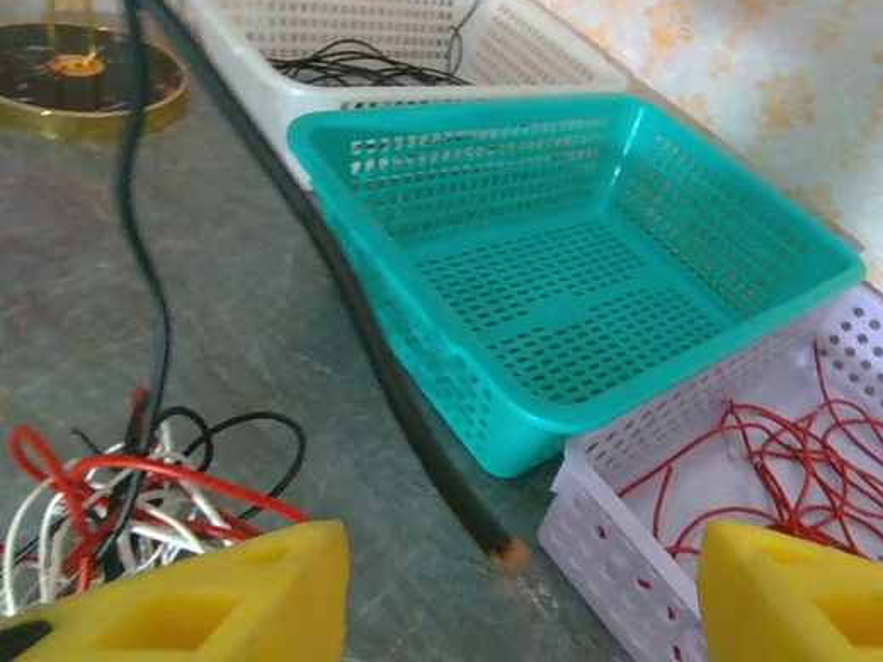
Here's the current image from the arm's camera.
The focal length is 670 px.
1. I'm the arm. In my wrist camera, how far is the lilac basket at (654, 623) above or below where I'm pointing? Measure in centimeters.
Shift 18.8cm down to line up.
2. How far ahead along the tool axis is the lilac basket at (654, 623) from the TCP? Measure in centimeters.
About 13.6cm along the axis.
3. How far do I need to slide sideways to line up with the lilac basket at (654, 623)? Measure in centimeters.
Approximately 5.8cm right.
